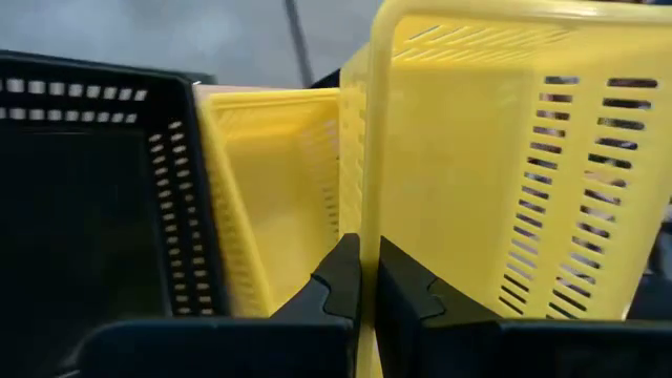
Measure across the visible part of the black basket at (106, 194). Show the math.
True size ≈ 13.8 cm
Edge pixels: (82, 62), (117, 314)
Size in pixels = √((117 − 82)² + (314 − 62)²) = 254 px
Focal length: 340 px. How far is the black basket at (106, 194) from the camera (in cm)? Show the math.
Distance = focal length × true size ÷ size in pixels = 340 × 13.8 ÷ 254 = 18.5 cm
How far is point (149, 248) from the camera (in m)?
0.21
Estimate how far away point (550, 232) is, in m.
0.17
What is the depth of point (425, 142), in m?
0.16
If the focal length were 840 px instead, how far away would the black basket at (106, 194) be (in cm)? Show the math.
Distance = focal length × true size ÷ size in pixels = 840 × 13.8 ÷ 254 = 45.6 cm
